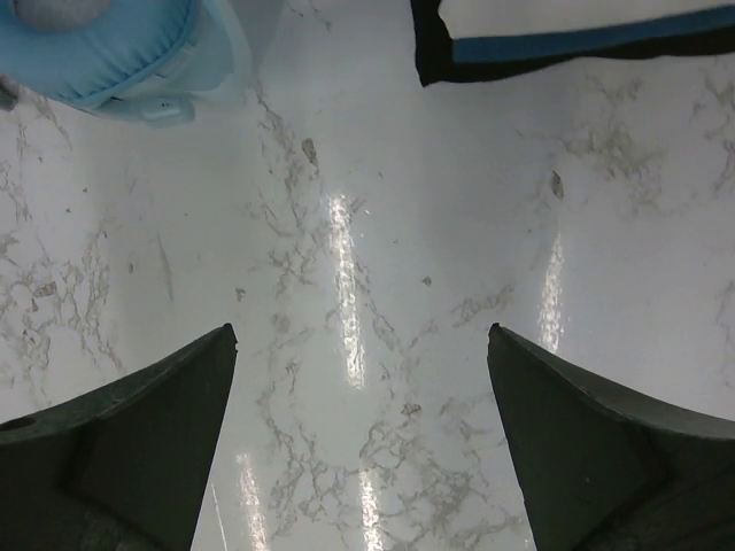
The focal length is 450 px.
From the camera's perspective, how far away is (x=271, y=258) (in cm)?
27.1

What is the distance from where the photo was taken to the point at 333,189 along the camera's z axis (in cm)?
24.8

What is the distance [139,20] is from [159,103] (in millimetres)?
34

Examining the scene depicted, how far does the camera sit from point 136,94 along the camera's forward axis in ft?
0.689

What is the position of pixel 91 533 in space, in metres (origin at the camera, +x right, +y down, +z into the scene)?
(-0.045, 0.043, 0.074)

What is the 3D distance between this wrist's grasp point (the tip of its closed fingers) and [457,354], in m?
0.120

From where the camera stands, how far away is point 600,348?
231mm

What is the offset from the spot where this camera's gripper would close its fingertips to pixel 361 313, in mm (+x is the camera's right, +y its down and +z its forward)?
(-1, 1, 115)

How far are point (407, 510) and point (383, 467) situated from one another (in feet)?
0.113

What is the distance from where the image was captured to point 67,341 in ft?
1.122

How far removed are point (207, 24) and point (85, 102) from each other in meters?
0.068

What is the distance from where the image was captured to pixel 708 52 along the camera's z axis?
0.183 metres

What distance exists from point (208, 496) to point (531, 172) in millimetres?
325

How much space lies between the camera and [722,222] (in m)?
0.200

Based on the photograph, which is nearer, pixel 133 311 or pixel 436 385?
pixel 436 385

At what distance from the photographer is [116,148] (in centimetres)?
28.1

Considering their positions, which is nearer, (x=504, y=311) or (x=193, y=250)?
(x=504, y=311)

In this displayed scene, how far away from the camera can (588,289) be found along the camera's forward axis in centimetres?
22.4

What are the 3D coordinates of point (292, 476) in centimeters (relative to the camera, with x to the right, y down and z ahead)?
(-5.1, 14.1, 31.5)

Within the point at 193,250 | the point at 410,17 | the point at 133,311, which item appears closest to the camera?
the point at 410,17

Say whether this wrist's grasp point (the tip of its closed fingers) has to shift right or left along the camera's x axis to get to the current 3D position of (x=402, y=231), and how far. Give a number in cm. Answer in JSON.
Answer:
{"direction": "right", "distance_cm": 2.2}

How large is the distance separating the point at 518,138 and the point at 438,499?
223mm

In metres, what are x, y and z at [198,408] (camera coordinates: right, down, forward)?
(-0.044, 0.035, 0.118)

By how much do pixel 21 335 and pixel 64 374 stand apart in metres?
0.047

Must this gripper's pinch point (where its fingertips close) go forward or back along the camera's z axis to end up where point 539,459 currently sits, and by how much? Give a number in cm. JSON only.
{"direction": "back", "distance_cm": 4.1}

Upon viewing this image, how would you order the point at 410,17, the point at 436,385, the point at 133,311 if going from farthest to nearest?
the point at 133,311 > the point at 436,385 > the point at 410,17

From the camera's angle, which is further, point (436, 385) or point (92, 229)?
point (92, 229)
